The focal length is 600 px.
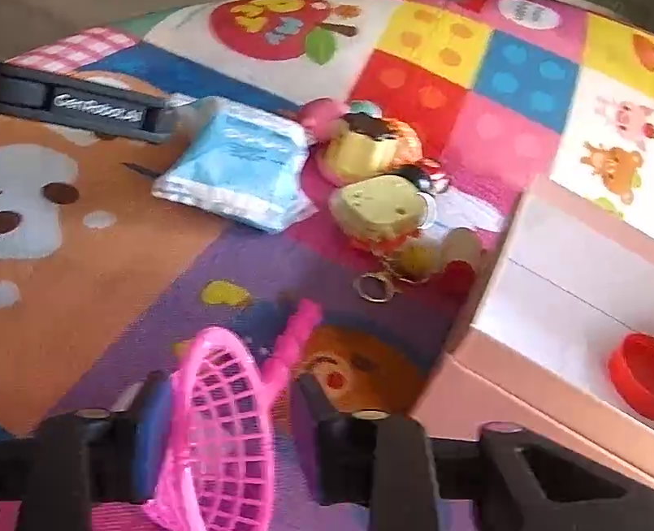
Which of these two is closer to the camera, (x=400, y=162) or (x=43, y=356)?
(x=43, y=356)

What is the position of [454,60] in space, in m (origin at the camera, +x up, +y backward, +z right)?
(0.195, -0.556, 0.128)

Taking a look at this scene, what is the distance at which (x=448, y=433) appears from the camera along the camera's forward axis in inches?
9.85

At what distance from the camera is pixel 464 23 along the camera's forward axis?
580 millimetres

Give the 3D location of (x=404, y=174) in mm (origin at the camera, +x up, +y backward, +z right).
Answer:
(63, -420, 55)

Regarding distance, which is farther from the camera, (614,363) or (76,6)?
(76,6)

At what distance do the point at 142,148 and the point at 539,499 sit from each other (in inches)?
14.58

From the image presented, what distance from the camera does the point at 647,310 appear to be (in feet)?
1.255

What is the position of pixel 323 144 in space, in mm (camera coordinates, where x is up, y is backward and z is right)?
(90, -449, -1)

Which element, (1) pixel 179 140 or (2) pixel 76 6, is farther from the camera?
(2) pixel 76 6

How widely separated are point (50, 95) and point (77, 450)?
15.9 cm

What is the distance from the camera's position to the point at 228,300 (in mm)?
302

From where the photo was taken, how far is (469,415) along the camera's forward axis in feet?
0.792

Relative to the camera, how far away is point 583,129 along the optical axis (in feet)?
1.773

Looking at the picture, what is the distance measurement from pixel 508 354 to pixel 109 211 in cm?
22.8

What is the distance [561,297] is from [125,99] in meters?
0.315

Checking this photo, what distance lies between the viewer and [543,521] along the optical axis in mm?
66

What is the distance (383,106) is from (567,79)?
0.202 m

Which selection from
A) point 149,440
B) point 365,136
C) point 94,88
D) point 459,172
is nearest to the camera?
point 149,440

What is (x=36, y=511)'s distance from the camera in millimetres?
62

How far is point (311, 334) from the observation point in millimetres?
301

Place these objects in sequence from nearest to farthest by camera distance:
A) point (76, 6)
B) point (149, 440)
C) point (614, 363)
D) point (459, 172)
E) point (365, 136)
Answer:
point (149, 440)
point (614, 363)
point (365, 136)
point (459, 172)
point (76, 6)

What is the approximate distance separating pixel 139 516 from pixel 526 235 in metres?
0.311
